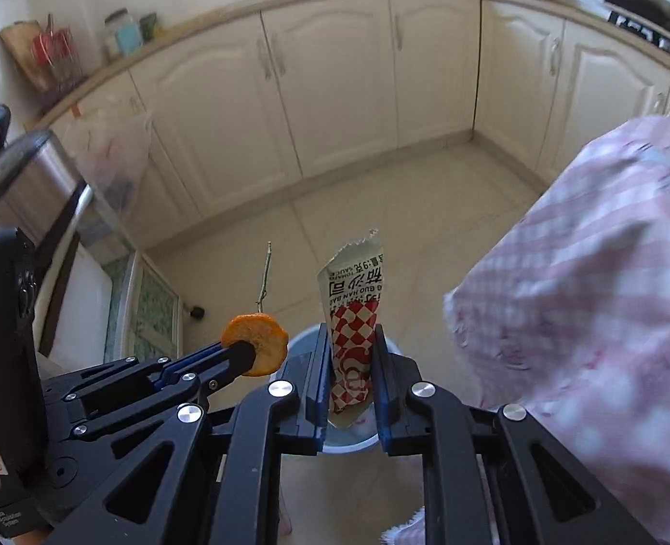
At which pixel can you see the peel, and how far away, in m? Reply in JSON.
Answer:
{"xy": [260, 347], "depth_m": 0.166}

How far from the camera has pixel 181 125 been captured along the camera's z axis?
2.572 ft

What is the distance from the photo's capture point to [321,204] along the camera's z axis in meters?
1.152

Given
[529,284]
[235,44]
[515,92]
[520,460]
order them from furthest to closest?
[515,92], [235,44], [529,284], [520,460]

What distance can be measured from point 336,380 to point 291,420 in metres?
0.037

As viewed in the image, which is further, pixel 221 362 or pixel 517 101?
pixel 517 101

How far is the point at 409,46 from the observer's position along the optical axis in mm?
817

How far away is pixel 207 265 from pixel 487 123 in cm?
135.0

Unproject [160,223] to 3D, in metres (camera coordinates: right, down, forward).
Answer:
(-0.692, -0.185, 1.021)

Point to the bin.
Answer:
[311,340]

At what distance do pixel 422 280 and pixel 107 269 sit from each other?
922mm

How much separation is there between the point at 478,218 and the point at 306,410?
108.4cm

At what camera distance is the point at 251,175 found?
1039 millimetres

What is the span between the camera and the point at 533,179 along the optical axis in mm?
999

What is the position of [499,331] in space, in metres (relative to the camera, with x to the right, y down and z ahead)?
(0.164, 0.061, 0.263)

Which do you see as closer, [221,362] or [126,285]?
[221,362]

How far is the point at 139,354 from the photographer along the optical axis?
21.84 inches

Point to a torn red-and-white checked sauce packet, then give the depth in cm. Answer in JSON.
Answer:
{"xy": [354, 331], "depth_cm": 10.1}

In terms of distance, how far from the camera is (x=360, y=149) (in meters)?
1.124

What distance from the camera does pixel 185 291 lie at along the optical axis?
1013 mm
